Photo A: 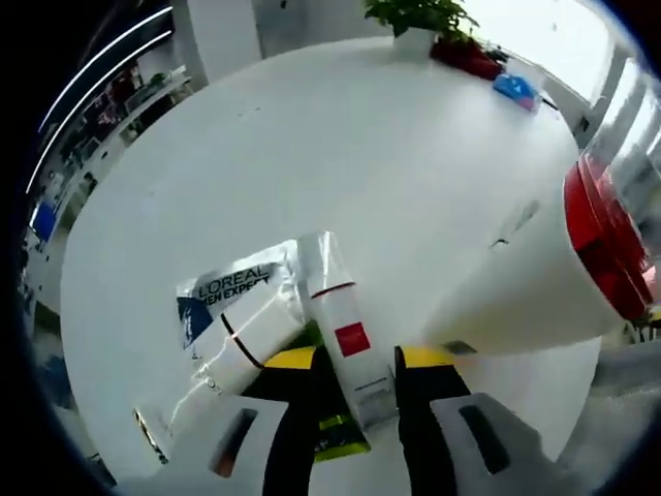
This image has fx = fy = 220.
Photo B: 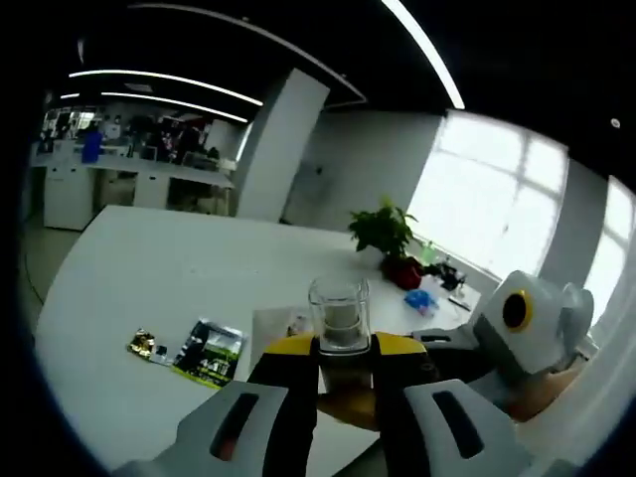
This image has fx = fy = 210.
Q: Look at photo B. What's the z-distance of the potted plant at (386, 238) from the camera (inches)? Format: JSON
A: {"answer_in": 38.4}
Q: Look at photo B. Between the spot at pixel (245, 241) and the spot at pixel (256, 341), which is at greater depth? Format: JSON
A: {"answer": "spot at pixel (245, 241)"}
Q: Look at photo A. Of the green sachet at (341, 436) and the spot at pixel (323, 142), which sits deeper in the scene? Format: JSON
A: {"answer": "spot at pixel (323, 142)"}
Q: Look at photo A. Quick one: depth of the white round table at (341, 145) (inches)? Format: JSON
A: {"answer_in": 8.9}
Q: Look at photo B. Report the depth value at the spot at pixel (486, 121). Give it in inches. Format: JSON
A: {"answer_in": 67.8}
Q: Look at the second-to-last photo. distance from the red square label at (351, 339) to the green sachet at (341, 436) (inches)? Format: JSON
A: {"answer_in": 2.7}
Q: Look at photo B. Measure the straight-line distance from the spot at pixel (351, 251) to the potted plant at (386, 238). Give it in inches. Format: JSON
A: {"answer_in": 13.8}
